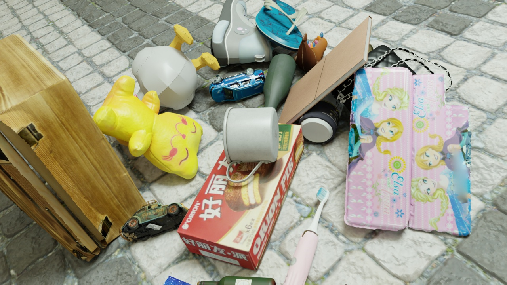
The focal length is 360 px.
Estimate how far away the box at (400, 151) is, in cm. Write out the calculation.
Opposite edges: (403, 67), (403, 229)
Real size ≈ 22.3 cm
Apparent size = 229 - 67 = 162 px
Distance = focal length · real size / apparent size = 360 · 22.3 / 162 = 49.6 cm
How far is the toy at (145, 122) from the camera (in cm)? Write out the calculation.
Opposite edges: (103, 102), (197, 170)
Real size ≈ 20.1 cm
Apparent size = √((197 - 103)² + (170 - 102)²) = 116 px
Distance = focal length · real size / apparent size = 360 · 20.1 / 116 = 62.4 cm
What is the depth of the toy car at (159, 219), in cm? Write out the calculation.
Opposite edges: (120, 234), (187, 209)
Real size ≈ 11.3 cm
Apparent size = √((187 - 120)² + (234 - 209)²) = 72 px
Distance = focal length · real size / apparent size = 360 · 11.3 / 72 = 56.5 cm
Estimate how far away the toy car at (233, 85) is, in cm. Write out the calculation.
Opposite edges: (209, 91), (264, 79)
Real size ≈ 11.8 cm
Apparent size = √((264 - 209)² + (91 - 79)²) = 56 px
Distance = focal length · real size / apparent size = 360 · 11.8 / 56 = 75.9 cm
